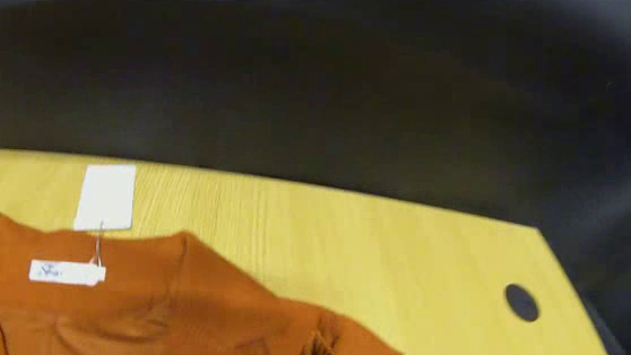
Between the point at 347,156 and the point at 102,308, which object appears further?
the point at 347,156

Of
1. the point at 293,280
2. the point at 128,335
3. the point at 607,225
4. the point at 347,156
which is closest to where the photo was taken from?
the point at 128,335

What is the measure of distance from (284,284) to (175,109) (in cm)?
17.9

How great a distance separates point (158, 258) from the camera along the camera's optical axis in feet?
0.774

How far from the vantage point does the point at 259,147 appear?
0.319 m

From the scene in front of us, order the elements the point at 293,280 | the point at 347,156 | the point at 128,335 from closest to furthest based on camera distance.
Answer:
1. the point at 128,335
2. the point at 293,280
3. the point at 347,156

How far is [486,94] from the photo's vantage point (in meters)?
0.291

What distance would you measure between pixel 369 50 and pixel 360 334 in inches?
9.54

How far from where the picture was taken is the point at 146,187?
11.58 inches

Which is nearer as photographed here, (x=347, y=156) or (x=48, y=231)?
(x=48, y=231)

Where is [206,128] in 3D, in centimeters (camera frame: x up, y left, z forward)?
(5.0, 9.1, 29.3)

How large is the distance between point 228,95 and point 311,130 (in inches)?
3.20

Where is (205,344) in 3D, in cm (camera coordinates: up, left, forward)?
(-11.1, 7.1, 19.1)

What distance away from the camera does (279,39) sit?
0.813ft

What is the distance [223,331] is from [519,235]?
1.431ft

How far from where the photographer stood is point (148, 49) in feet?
0.760

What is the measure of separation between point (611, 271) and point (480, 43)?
1.980 ft

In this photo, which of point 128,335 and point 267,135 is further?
point 267,135

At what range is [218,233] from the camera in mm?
278

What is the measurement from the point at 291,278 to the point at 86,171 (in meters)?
0.217

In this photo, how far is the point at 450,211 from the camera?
0.429 m

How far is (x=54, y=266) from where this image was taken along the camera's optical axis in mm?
201

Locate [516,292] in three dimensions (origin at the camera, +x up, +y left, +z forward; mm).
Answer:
(-142, -231, 349)
